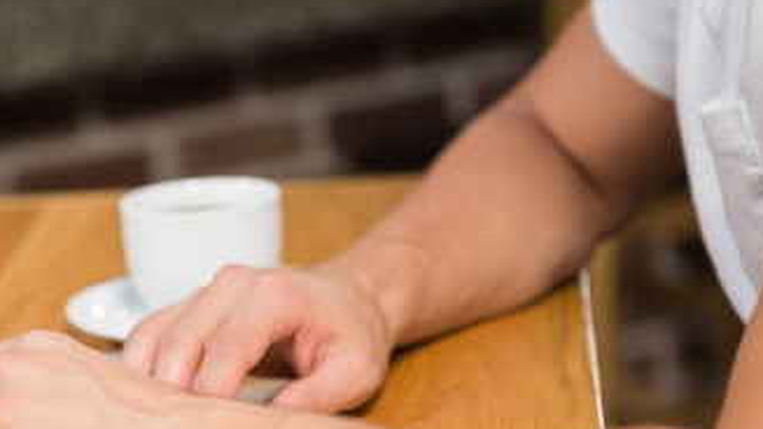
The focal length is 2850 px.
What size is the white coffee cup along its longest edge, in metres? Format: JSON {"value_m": 0.09}
